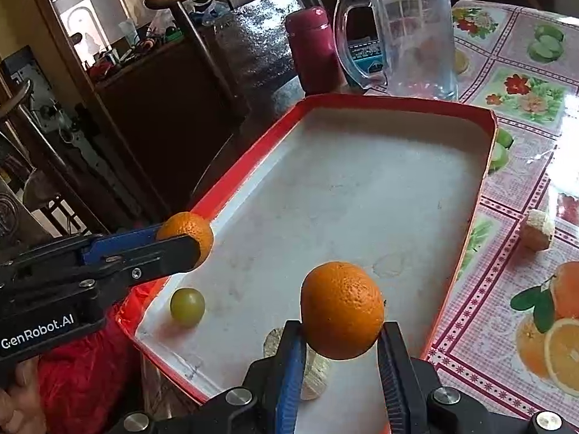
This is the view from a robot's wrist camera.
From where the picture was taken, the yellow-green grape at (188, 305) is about 21 centimetres away.
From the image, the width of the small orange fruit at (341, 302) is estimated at 3 centimetres.
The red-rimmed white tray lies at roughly 28 centimetres from the camera.
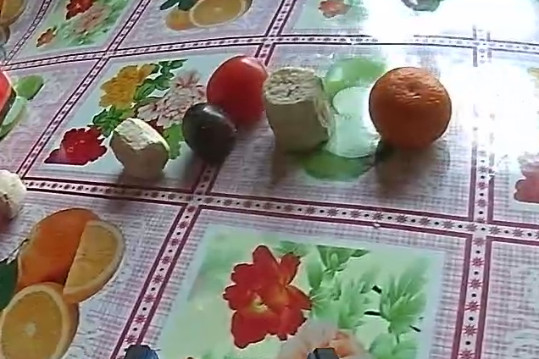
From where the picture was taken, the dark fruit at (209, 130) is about 24 centimetres away.
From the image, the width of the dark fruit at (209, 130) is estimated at 3 centimetres.
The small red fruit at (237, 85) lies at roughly 24 centimetres from the camera.
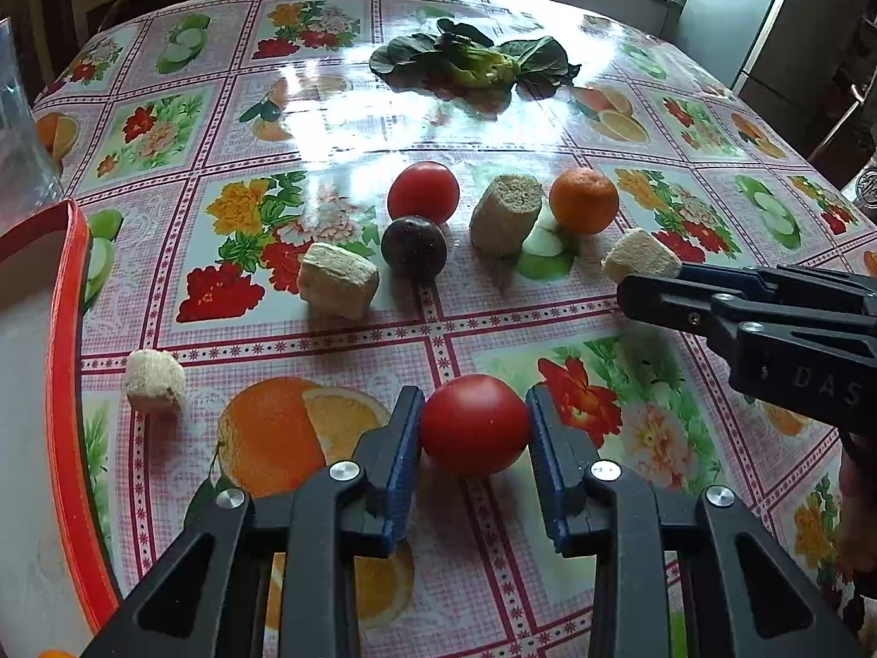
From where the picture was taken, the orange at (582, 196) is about 18 centimetres away.
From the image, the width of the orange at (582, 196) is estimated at 3 centimetres.
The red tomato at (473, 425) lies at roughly 10 centimetres from the camera.
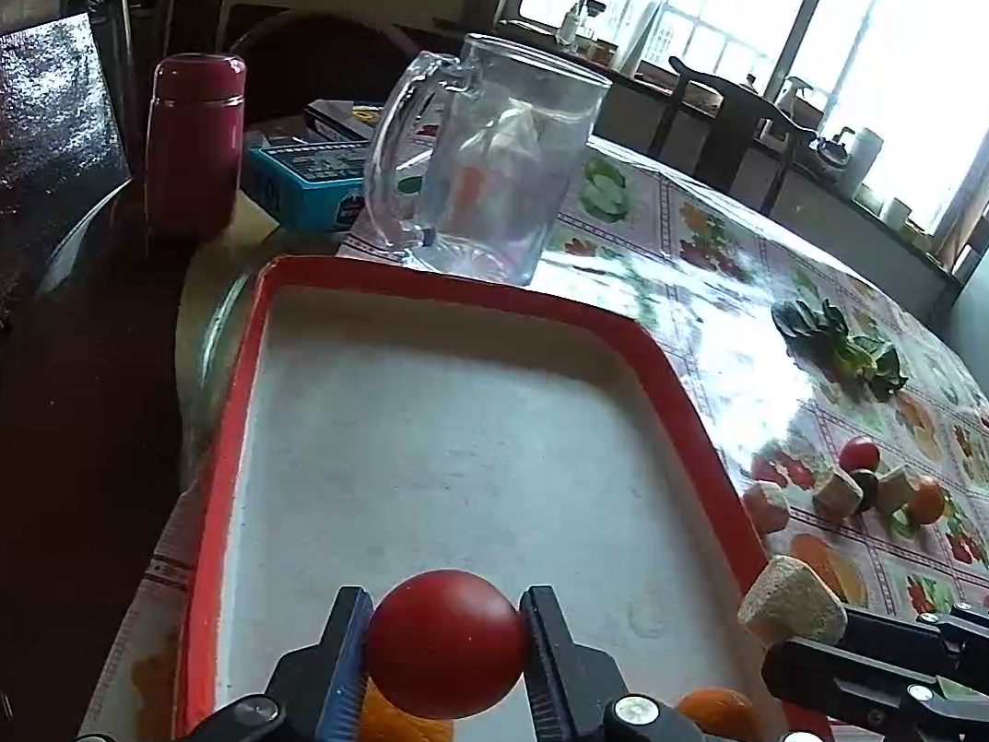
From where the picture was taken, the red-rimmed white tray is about 24 centimetres away.
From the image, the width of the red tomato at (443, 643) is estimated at 3 centimetres.
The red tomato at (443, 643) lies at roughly 10 centimetres from the camera.
